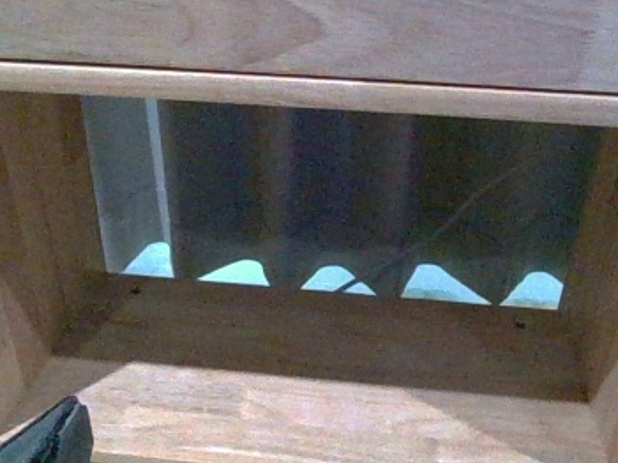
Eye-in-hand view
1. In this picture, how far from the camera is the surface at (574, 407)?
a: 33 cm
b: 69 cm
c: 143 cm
b
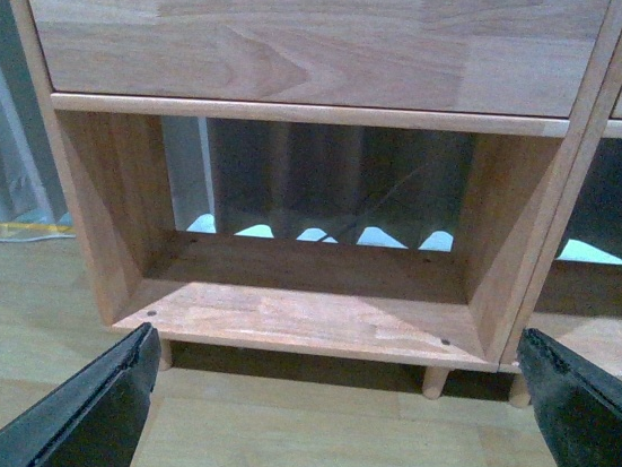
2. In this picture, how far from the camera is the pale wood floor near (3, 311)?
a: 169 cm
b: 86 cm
b
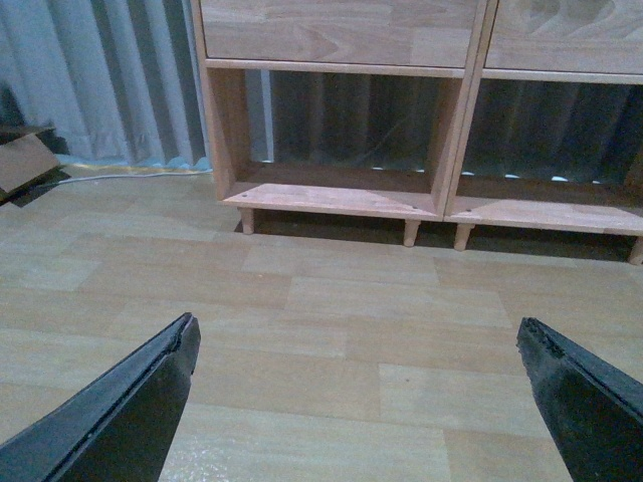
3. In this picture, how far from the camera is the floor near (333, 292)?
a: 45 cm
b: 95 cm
b
